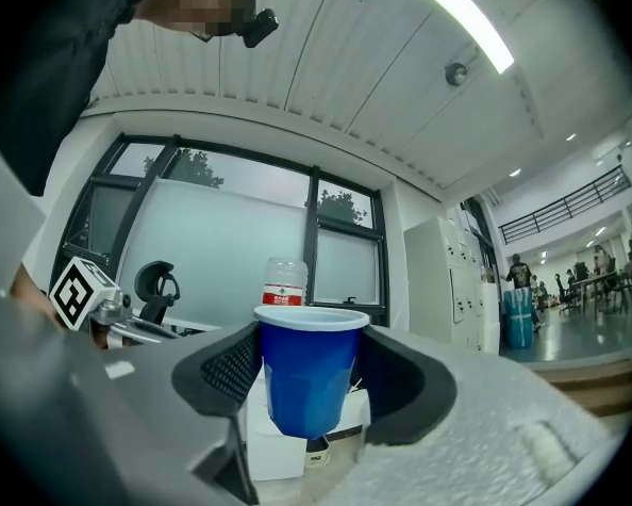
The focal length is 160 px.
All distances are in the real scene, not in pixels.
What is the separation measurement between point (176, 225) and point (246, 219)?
63.6 centimetres

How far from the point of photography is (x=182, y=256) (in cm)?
108.5

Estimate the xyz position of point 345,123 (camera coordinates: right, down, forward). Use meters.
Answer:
(0.323, -1.382, 1.422)

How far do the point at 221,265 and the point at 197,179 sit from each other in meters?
0.91

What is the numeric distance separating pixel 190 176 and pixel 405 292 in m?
2.36

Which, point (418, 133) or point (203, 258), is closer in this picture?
point (203, 258)

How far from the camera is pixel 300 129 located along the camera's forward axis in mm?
1385

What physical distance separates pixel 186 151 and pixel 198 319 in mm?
1710

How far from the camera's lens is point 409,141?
1508 mm

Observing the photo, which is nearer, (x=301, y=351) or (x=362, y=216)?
(x=301, y=351)

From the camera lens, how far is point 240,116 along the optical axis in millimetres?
1185

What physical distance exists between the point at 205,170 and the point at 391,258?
2130 millimetres

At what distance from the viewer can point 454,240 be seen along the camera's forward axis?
1.20 m

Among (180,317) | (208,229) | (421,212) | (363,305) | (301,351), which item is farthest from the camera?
(421,212)

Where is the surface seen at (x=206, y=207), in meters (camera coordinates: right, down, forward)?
(-0.982, -0.411, 1.246)

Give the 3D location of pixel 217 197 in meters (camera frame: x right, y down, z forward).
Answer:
(-0.912, -0.513, 1.301)

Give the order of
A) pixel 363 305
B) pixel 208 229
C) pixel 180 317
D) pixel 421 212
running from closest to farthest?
1. pixel 180 317
2. pixel 208 229
3. pixel 363 305
4. pixel 421 212

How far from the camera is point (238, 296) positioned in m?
1.19

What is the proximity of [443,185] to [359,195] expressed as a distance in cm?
150.8

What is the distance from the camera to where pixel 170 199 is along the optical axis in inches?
44.34

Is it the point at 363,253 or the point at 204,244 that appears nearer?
the point at 204,244

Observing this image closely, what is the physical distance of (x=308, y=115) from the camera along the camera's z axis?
1374 mm

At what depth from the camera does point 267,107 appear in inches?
49.88
